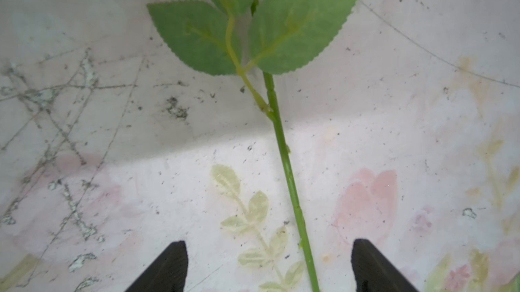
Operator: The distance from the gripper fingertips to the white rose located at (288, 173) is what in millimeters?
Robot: The gap is 64 mm.
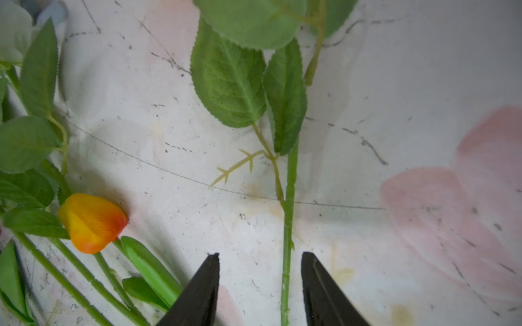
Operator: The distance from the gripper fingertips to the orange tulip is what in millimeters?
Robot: The gap is 128 mm.
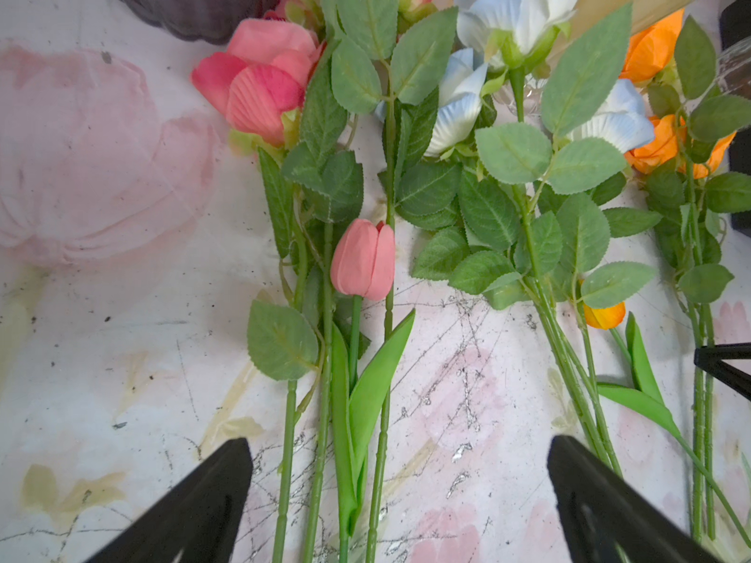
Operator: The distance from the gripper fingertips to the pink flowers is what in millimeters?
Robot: The gap is 101 mm.
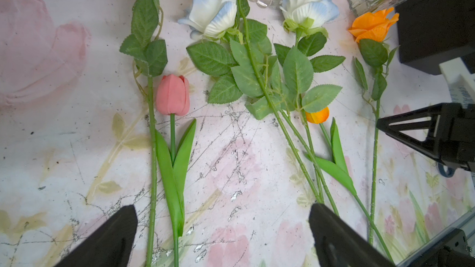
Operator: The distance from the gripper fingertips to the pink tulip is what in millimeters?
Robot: The gap is 130 mm.
